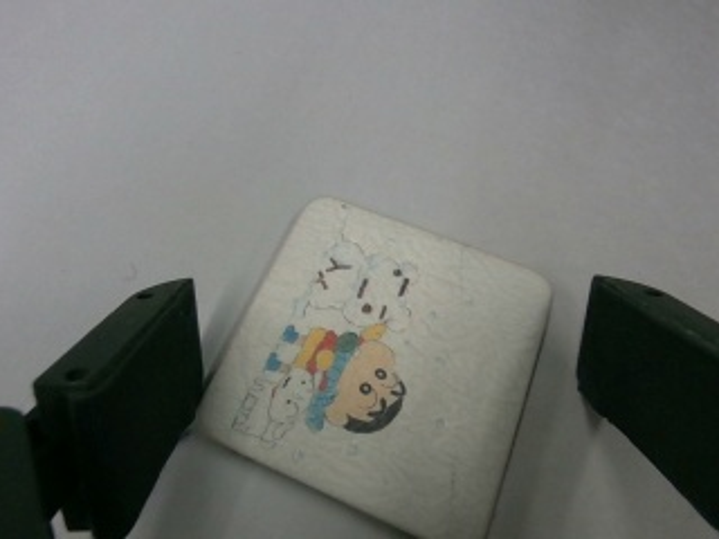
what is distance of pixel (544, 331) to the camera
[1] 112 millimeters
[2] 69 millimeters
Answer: 1
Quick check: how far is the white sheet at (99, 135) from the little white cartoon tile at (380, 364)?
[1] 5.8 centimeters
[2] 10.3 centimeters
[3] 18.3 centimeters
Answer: 2
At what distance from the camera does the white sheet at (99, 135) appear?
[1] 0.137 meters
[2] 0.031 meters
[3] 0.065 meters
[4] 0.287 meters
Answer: 1
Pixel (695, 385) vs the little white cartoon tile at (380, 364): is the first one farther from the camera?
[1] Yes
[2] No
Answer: 2
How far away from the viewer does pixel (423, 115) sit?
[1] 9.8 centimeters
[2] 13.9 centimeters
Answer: 2
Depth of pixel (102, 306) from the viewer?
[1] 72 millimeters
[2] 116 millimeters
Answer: 2
